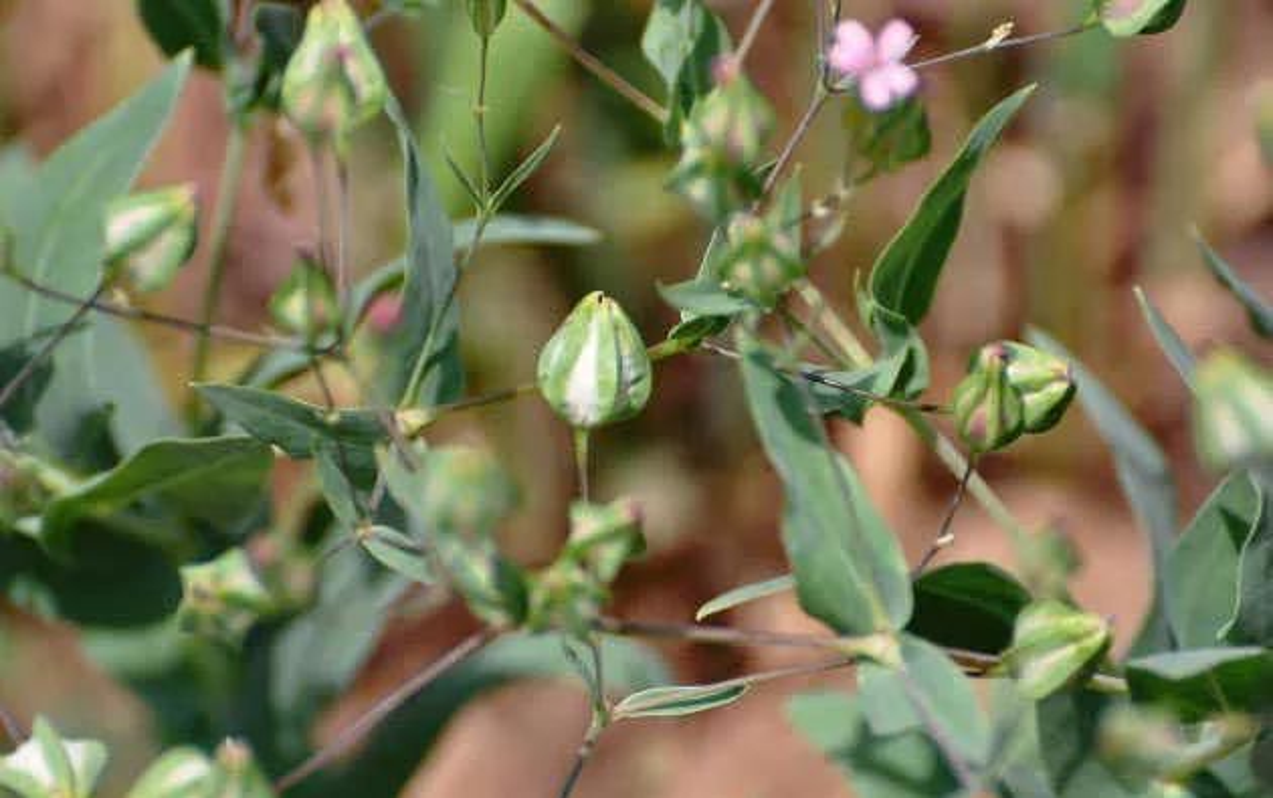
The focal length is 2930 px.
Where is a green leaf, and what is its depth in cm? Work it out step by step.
Location: (1132, 479)
Opposite edges: (1035, 330), (1168, 645)
Size in pixels = sqrt((1168 - 1035)^2 + (645 - 330)^2) = 342 px
Physical size: about 4.4 cm
Distance from the camera = focal length * physical size / size in pixels = 2930 * 4.4 / 342 = 37.7 cm
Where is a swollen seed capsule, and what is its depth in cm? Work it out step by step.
Location: (595, 366)
Opposite edges: (589, 429), (599, 291)
Size in pixels = sqrt((599 - 589)^2 + (429 - 291)^2) = 138 px
Physical size: about 1.4 cm
Distance from the camera = focal length * physical size / size in pixels = 2930 * 1.4 / 138 = 29.7 cm
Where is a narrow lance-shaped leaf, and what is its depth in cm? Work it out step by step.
Location: (825, 512)
Opposite edges: (746, 338), (877, 631)
Size in pixels = sqrt((877 - 746)^2 + (631 - 338)^2) = 321 px
Physical size: about 3.4 cm
Distance from the camera = focal length * physical size / size in pixels = 2930 * 3.4 / 321 = 31.0 cm
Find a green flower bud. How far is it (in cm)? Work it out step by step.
Location: (722, 148)
Opposite edges: (704, 213), (744, 79)
Size in pixels = sqrt((744 - 704)^2 + (213 - 79)^2) = 140 px
Physical size: about 1.4 cm
Distance from the camera = focal length * physical size / size in pixels = 2930 * 1.4 / 140 = 29.3 cm
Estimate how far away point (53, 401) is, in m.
0.380
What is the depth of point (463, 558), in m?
0.283
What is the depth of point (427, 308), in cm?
33.8
